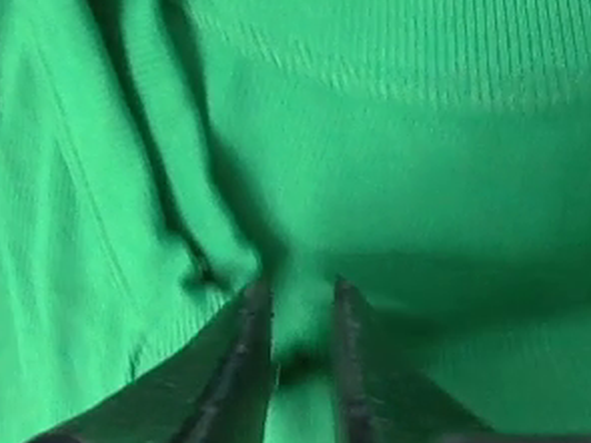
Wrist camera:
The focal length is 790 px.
[INFO] the point at (497, 247)/the point at (361, 395) farther from lens: The point at (497, 247).
[INFO] the point at (353, 357) to the point at (361, 395) straight line: 0.5 inches.
[INFO] the point at (337, 71) ↔ the point at (497, 247) distance: 1.7 inches.
[INFO] 3D dist the point at (399, 207) to the point at (367, 223): 0.3 inches.
